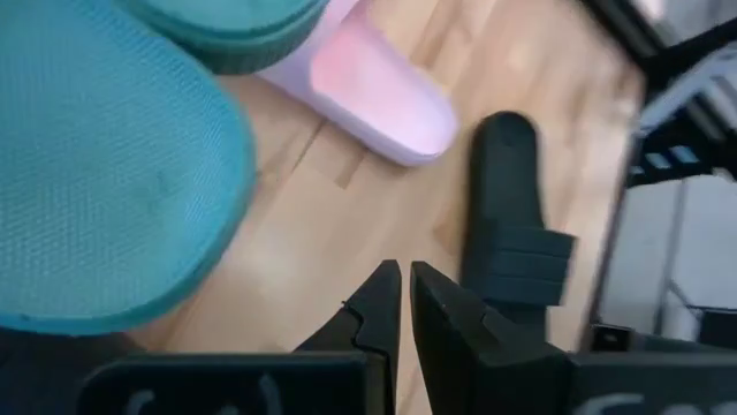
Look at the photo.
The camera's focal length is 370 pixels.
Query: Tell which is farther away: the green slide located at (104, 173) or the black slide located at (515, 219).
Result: The black slide.
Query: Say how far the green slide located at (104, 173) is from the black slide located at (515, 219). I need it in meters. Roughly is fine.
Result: 0.34 m.
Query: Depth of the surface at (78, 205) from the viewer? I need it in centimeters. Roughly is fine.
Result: 9 cm.
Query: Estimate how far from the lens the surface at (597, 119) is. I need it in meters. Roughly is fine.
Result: 0.50 m.
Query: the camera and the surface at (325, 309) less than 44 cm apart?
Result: Yes.
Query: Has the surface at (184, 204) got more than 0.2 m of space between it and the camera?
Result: No.
